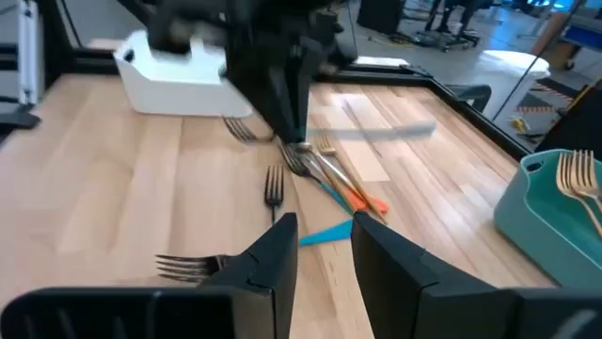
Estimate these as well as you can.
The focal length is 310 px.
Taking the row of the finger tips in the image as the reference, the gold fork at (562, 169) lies above it.
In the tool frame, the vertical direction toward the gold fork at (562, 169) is down.
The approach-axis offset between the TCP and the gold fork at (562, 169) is 0.249 m.
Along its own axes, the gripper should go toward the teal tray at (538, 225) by 0.231 m right and 0.103 m down.
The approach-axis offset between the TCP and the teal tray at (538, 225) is 0.172 m.
